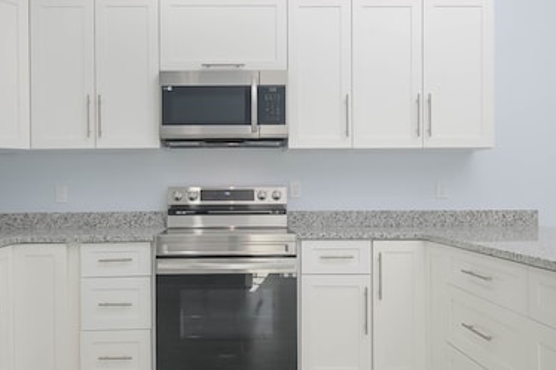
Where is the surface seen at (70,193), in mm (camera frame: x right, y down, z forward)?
(-1415, 61, 3323)

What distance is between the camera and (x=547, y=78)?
3.55 meters

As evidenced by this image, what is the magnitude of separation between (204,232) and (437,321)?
140 centimetres

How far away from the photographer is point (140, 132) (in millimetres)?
3050

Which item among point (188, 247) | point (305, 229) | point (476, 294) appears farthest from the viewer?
point (305, 229)

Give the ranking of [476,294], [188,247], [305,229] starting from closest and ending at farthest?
1. [476,294]
2. [188,247]
3. [305,229]

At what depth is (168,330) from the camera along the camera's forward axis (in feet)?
9.06

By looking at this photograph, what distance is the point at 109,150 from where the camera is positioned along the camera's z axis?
3.21 m

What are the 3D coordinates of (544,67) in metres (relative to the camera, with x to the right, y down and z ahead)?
(1.79, -0.79, 3.55)

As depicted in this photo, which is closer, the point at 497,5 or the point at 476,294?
the point at 476,294

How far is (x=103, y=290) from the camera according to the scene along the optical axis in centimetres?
277

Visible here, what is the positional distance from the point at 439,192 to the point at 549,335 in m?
1.77

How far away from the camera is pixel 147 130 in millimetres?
3054

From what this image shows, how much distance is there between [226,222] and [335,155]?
864mm

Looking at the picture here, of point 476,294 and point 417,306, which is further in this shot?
point 417,306

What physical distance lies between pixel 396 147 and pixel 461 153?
0.63 m

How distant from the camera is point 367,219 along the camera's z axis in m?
3.45

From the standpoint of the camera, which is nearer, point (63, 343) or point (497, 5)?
point (63, 343)

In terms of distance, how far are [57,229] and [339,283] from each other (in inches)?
73.9

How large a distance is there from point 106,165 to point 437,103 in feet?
7.18

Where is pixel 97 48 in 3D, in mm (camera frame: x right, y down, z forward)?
(-1117, -843, 3022)

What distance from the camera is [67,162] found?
10.9 ft

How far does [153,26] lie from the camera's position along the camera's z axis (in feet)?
9.99
